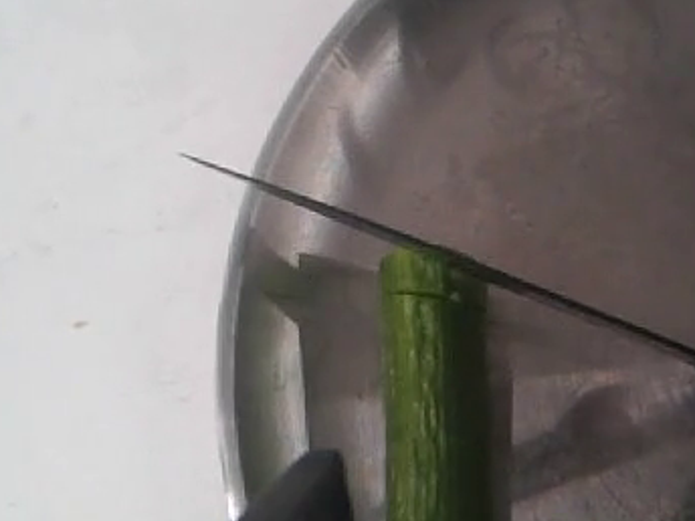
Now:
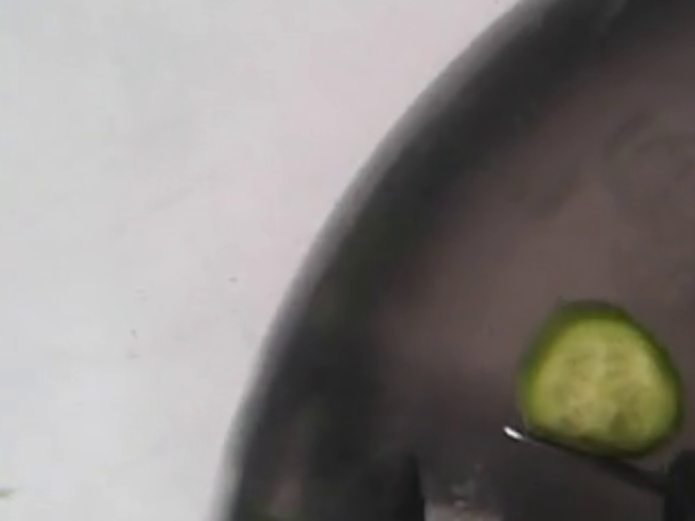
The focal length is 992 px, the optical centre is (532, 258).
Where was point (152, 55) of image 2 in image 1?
[150, 26]
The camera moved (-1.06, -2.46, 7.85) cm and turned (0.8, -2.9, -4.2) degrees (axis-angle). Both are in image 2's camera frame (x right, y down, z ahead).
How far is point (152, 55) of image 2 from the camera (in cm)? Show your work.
In image 1: (150, 26)
Lens distortion: small
Without the rotation = (150, 26) rotated by (-0.8, 2.9, 4.2) degrees = (225, 20)
Parallax in x = 225 - 152 = 73 px
Pixels from centre = 225 - 532 = -307 px
Depth = (focal length · move right - pixels from centre · move ahead) / parallax = (992 · (-1.06) - (-307) · 7.85) / 73 = (-1051.52 - (-2409.95)) / 73 = 1358.43 / 73 = 18.6 cm
